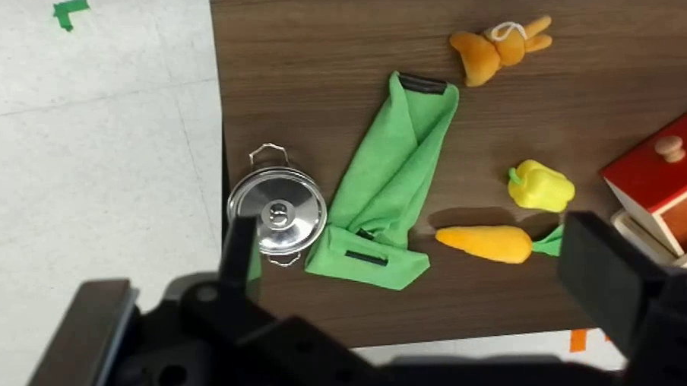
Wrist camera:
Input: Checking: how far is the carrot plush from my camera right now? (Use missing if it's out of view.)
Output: The depth at the carrot plush is 641 mm.
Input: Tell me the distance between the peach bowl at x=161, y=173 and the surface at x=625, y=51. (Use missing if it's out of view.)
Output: missing
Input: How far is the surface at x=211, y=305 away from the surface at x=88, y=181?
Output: The segment joining the surface at x=211, y=305 and the surface at x=88, y=181 has a length of 1396 mm.
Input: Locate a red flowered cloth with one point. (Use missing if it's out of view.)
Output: missing
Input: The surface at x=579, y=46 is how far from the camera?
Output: From the viewpoint of this photo, the surface at x=579, y=46 is 567 mm away.
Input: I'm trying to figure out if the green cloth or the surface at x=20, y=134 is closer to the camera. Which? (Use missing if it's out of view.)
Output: In the depth comparison of the green cloth and the surface at x=20, y=134, the closer one is the green cloth.
